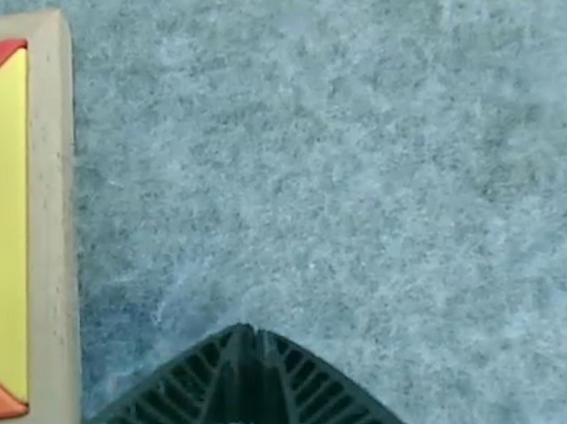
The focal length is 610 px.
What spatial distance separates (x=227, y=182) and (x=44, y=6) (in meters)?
0.082

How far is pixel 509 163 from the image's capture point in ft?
0.532

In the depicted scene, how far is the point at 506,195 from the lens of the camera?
159mm

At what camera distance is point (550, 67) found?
170mm

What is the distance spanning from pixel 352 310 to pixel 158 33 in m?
0.099

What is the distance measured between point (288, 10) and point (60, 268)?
97mm

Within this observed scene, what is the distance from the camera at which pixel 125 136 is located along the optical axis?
17.1cm

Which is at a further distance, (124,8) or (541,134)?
(124,8)

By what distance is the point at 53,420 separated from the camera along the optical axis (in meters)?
0.138

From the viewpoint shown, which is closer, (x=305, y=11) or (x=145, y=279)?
(x=145, y=279)

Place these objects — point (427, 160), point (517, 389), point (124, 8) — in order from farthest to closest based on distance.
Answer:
point (124, 8) > point (427, 160) > point (517, 389)

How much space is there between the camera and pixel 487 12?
0.581 feet

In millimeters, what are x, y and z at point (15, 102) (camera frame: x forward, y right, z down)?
(166, -71, -29)

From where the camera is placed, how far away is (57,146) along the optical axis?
161 mm

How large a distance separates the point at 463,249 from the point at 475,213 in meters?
0.011

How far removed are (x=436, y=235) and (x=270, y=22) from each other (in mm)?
79

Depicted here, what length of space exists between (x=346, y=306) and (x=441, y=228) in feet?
0.106

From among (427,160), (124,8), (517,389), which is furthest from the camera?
(124,8)

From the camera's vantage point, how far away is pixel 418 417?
5.62 inches

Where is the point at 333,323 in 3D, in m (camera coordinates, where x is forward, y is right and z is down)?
(0.151, 0.012, 0.028)

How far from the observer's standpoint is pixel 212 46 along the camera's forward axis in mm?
179

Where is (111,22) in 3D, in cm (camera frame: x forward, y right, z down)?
(18.4, -5.1, -5.6)

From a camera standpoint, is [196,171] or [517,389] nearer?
[517,389]
